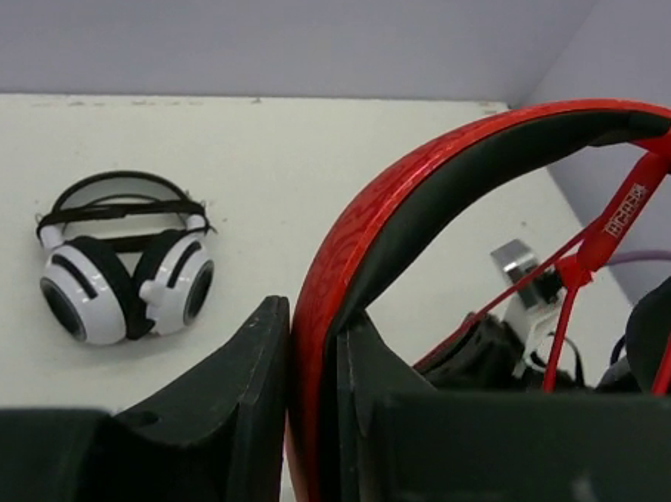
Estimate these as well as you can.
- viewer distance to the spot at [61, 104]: 69.1 centimetres.
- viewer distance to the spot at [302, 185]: 73.7 centimetres.
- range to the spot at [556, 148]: 14.3 centimetres.
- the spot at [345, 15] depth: 73.8 centimetres.
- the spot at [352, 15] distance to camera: 74.2 centimetres.
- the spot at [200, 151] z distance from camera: 71.6 centimetres.
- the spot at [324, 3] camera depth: 71.3 centimetres.
